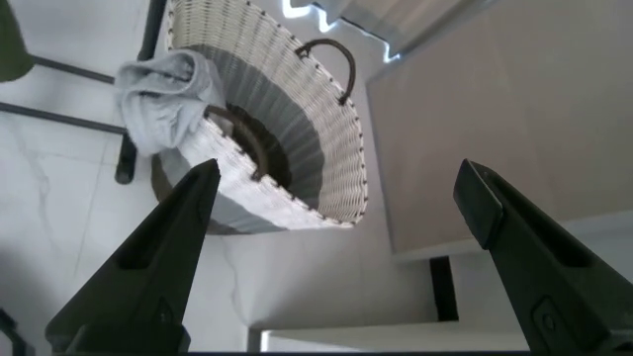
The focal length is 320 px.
> Distance of the surface at column 443, row 322 from the lens? (in mm)
around 1156 millimetres
> What's the camera's distance to the surface at column 249, row 268? (in mm)
around 910 millimetres
> quick check: the surface at column 401, row 185 or the surface at column 197, row 81 closer to cam?
the surface at column 197, row 81
> what depth is the surface at column 412, row 57 at
(in mm)
around 1324 millimetres
